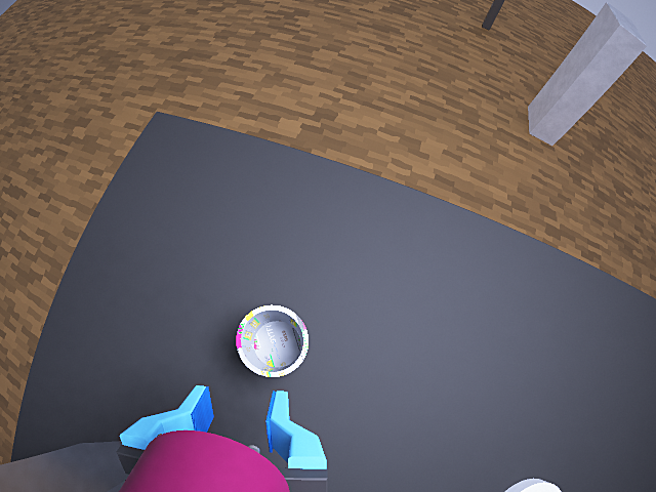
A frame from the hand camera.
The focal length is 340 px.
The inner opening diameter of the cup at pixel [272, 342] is 41 millimeters.
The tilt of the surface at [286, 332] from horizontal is 0 deg.
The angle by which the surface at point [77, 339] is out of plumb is 90 deg.
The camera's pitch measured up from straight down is 20 deg.
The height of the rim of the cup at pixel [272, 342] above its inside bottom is 51 millimeters.
